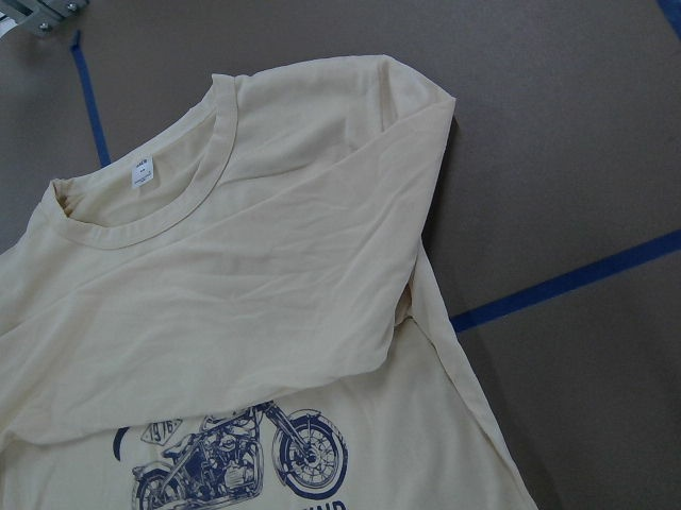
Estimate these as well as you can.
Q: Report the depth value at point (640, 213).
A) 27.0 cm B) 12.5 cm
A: A
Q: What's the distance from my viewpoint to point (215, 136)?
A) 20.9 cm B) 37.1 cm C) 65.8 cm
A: B
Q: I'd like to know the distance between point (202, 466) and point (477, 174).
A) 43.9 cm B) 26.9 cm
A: B
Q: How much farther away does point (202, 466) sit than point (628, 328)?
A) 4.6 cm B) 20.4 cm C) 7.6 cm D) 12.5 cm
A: C
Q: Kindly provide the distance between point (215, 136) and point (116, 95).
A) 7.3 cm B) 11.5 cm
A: B
